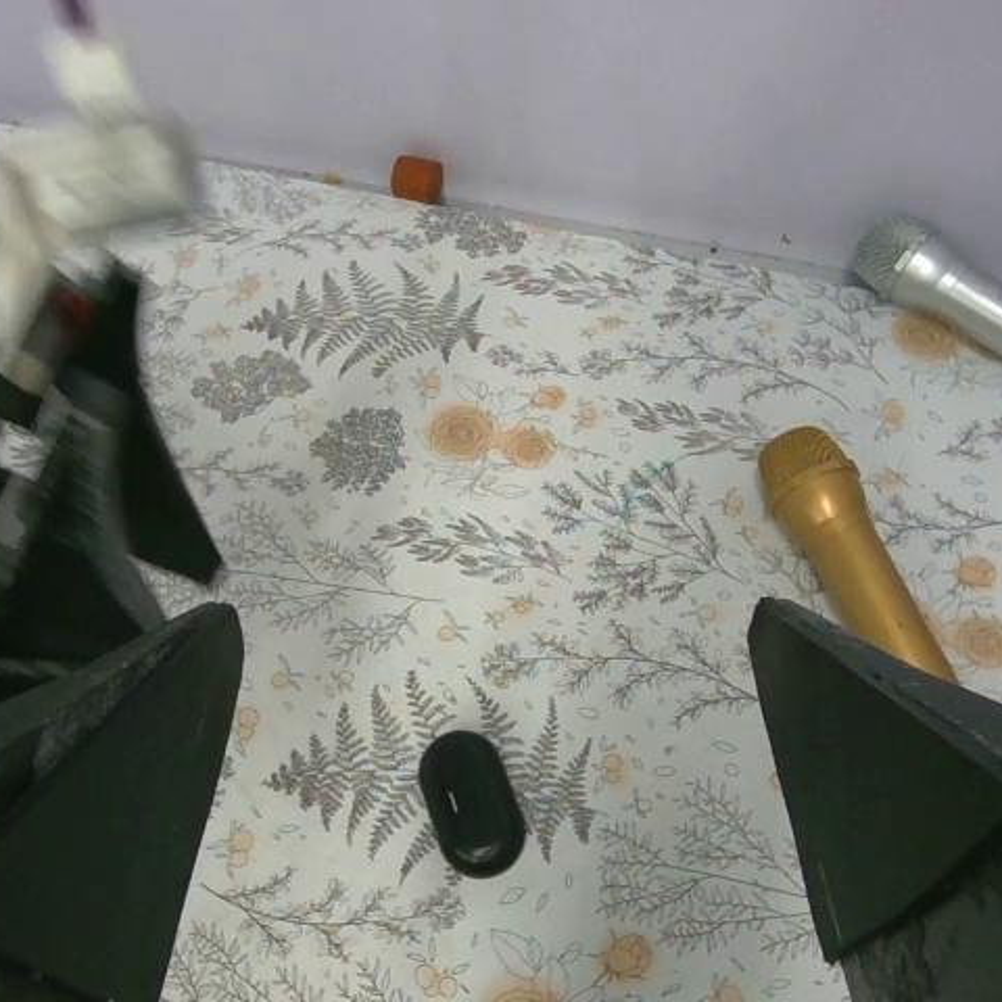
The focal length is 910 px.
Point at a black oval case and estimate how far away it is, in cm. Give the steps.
Position in the image: (462, 777)
Endpoints: (449, 733), (494, 874)
Apparent size = √((494 − 449)² + (874 − 733)²) = 148 px
Real size ≈ 6.5 cm
Distance = focal length × real size ÷ apparent size = 910 × 6.5 ÷ 148 = 40.0 cm
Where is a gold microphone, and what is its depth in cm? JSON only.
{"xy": [813, 489], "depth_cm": 45.6}
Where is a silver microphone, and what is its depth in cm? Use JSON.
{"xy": [911, 266], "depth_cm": 53.5}
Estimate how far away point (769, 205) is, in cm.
58.1
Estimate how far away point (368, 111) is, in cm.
61.7
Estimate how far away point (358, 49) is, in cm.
57.8
